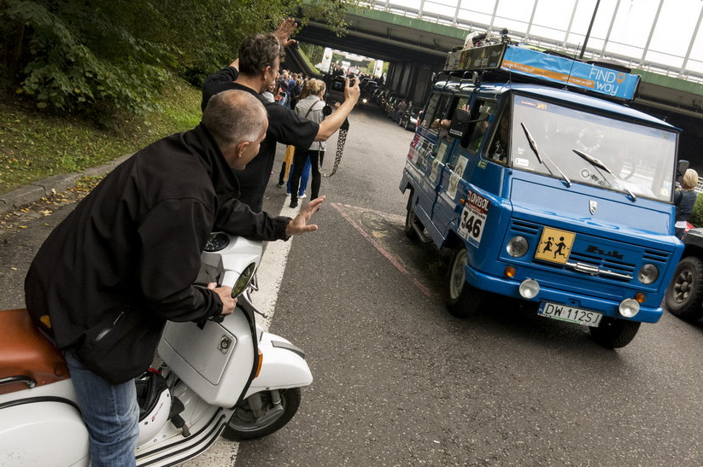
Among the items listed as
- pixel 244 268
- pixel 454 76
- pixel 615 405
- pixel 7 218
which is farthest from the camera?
pixel 454 76

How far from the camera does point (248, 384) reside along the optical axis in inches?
95.7

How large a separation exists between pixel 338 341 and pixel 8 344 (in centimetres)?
278

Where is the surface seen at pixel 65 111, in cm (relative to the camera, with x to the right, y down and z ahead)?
(-457, -195, 868)

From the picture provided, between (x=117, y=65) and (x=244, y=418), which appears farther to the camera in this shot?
(x=117, y=65)

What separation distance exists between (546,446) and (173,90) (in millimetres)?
14859

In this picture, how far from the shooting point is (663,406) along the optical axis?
174 inches

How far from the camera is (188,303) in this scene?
1833mm

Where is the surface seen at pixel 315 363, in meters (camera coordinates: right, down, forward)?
(-0.26, 0.93, 3.90)

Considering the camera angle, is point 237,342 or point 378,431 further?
point 378,431

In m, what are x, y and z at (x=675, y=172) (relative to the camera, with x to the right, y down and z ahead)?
(3.20, -0.61, 5.37)

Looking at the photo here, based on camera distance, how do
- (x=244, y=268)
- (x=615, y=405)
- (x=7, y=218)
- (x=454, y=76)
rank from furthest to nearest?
1. (x=454, y=76)
2. (x=7, y=218)
3. (x=615, y=405)
4. (x=244, y=268)

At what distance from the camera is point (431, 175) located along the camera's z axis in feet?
22.7

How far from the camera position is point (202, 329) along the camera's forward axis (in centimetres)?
245

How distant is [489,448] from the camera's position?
3.36 m

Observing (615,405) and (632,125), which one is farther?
(632,125)

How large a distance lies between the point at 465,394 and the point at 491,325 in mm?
1476

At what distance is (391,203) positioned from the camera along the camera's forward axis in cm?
1007

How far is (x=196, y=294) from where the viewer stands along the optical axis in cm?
189

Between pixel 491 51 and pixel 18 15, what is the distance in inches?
236

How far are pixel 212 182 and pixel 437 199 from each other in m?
4.64

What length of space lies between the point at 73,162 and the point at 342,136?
3.64 meters

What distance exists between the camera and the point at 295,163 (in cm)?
782
